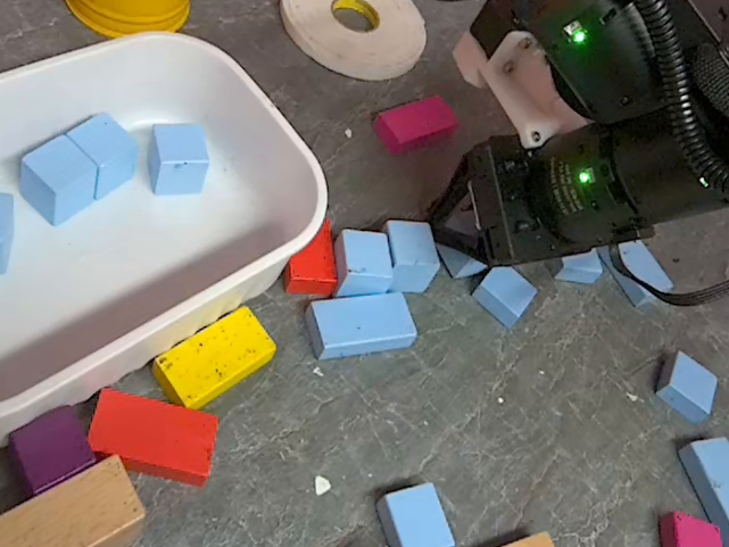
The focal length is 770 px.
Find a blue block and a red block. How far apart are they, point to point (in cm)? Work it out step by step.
Blue block: pixel (709, 458), depth ≈ 45.2 cm
Red block: pixel (163, 440), depth ≈ 37.1 cm
Gap in the image plane ≈ 31.0 cm
Depth gap = 45.2 - 37.1 = 8.1 cm
Distance = √(gap in the image plane² + depth gap²) = √(31.0² + 8.1²) = 32.0 cm
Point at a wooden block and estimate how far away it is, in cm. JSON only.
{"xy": [72, 525], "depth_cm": 32.4}
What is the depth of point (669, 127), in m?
0.350
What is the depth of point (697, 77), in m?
0.319
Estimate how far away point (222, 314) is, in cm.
41.3
